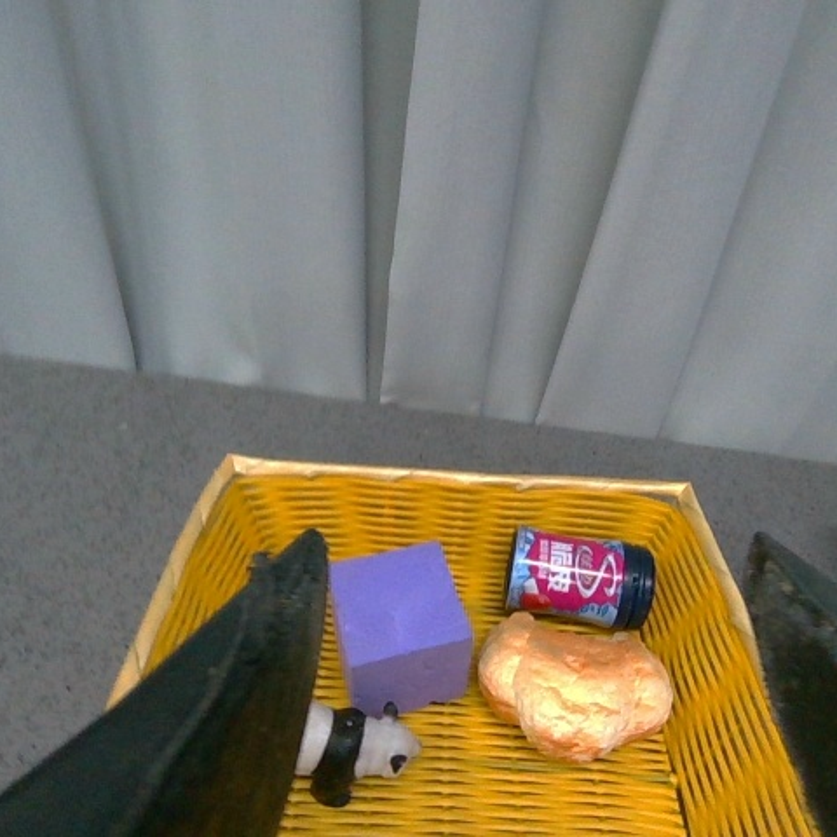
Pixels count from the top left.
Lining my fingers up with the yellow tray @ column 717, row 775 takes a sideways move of 4.2 inches to the right.
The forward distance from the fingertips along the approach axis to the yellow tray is 4.6 inches.
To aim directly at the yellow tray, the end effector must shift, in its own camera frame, down.
